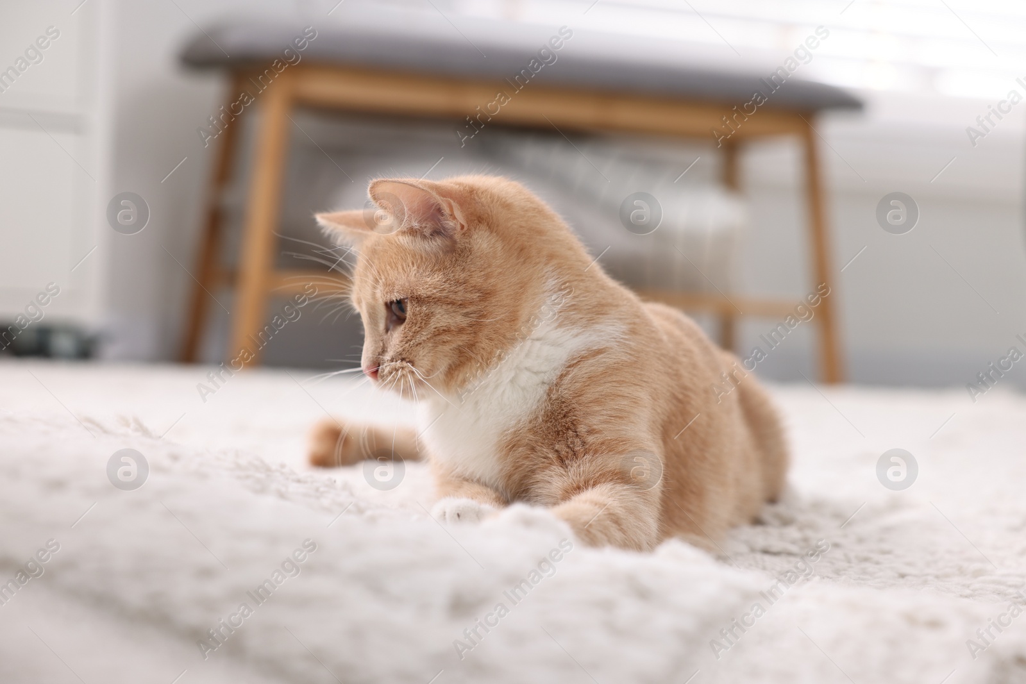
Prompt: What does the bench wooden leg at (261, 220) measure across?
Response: 0.04 metres.

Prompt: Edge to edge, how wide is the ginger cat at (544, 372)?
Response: 0.18 metres.

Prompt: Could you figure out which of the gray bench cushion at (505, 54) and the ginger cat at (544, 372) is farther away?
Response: The gray bench cushion.

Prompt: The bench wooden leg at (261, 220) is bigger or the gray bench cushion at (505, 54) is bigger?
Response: The gray bench cushion.

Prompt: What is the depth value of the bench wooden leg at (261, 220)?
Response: 1.57 metres.

